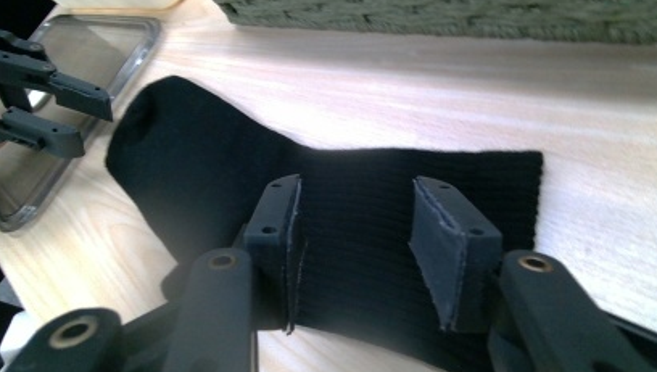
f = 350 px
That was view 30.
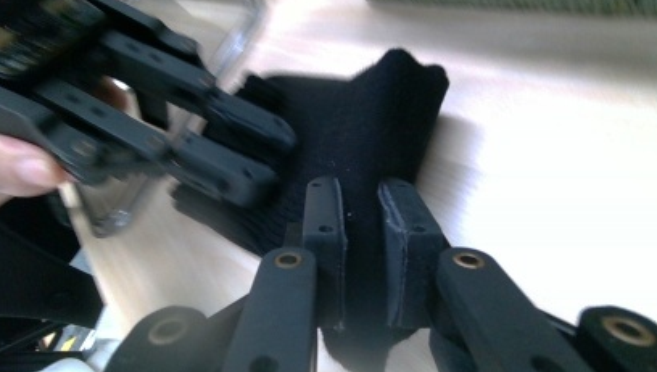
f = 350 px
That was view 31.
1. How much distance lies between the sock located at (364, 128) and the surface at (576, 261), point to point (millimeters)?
72 mm
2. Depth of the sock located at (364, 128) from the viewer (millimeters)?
114 mm
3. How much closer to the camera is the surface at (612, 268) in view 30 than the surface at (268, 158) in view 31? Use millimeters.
61 mm
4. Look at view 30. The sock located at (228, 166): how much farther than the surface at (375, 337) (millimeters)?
64 mm
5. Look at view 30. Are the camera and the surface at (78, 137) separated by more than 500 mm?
No
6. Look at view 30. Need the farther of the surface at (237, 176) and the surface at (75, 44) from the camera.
The surface at (75, 44)
